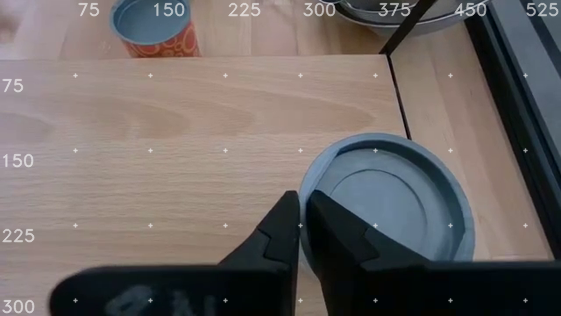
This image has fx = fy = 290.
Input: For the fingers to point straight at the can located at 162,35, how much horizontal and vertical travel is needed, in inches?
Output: 4.2 left, 2.7 up
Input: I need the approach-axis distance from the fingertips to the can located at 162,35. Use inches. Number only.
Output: 5.9
